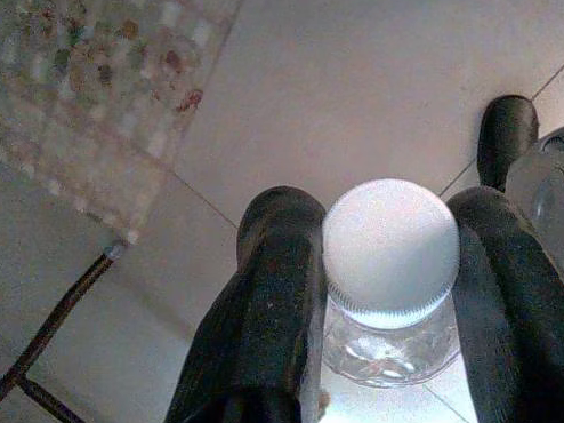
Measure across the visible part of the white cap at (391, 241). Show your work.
True size ≈ 2.9 cm
Edge pixels: (391, 180), (391, 328)
Size in the image = 328 − 180 = 148 px
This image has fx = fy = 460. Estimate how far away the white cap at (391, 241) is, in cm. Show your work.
Distance = focal length × true size / size in the image = 460 × 2.9 / 148 = 9.0 cm
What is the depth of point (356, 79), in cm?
60.6
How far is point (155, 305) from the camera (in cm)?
75.9
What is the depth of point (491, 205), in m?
0.086
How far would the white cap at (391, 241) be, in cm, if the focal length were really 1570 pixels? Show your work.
Distance = focal length × true size / size in the image = 1570 × 2.9 / 148 = 30.8 cm
